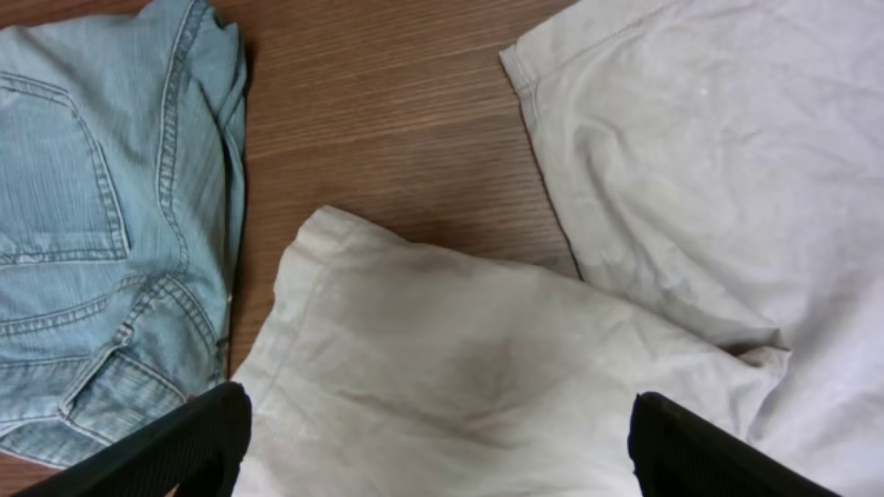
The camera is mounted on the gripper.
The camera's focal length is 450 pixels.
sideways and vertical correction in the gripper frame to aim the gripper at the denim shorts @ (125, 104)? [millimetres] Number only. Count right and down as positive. (-192, -33)
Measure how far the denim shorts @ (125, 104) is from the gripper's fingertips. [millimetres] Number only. 285
